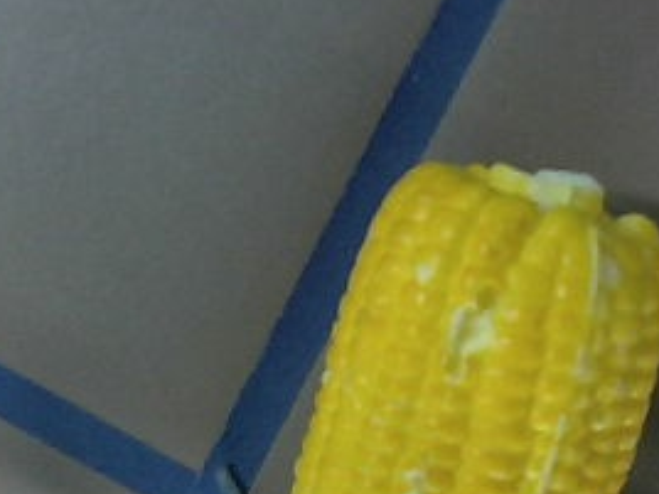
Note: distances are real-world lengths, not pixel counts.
Please determine how far apart the spot at 45,89 and the spot at 188,104 are. About 2.7 centimeters, straight-line.
In this picture, how far from the camera is the spot at 559,45? Close to 20.1 centimeters.
What is the depth value of the spot at 45,89? Estimated at 21.8 centimeters.
Relative to the camera, is the spot at 475,438 nearer than the spot at 136,8? Yes or no? yes
